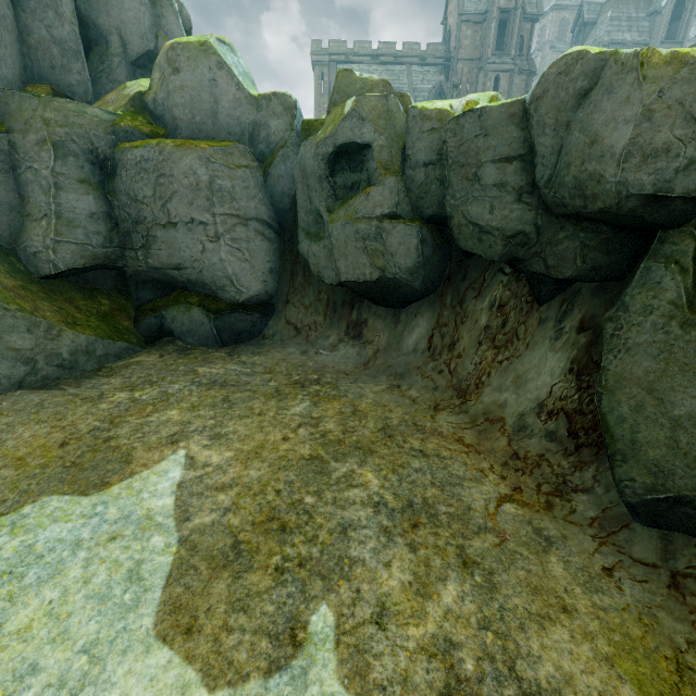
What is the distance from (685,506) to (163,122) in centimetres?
1453

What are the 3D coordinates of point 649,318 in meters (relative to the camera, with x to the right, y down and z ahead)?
(4.17, -0.41, 4.81)

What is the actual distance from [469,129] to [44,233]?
35.4 feet

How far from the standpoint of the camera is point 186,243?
412 inches

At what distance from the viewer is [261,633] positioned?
374cm

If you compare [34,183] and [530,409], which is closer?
[530,409]

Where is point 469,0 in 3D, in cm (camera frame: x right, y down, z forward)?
(1390, -3984, 3991)

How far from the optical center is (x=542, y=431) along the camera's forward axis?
6.35 metres

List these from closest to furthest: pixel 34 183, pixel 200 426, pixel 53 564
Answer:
1. pixel 53 564
2. pixel 200 426
3. pixel 34 183

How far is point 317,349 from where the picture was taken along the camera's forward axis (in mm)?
10883

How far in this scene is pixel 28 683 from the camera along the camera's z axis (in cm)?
334

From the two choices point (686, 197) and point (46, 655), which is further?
point (686, 197)

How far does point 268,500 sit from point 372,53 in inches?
2099

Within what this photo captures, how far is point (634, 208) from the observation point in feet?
14.8

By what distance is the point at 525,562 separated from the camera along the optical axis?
14.8 ft

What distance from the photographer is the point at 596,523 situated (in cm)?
494

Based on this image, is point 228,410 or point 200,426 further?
point 228,410

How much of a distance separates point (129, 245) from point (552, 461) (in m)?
12.4

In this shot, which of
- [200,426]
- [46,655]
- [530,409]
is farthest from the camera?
[200,426]

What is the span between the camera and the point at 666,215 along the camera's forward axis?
4.59 metres

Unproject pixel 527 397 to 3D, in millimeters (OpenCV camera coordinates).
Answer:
(3535, 972, 6836)

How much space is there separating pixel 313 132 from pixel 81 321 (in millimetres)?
9276

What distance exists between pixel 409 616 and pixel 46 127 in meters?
13.4
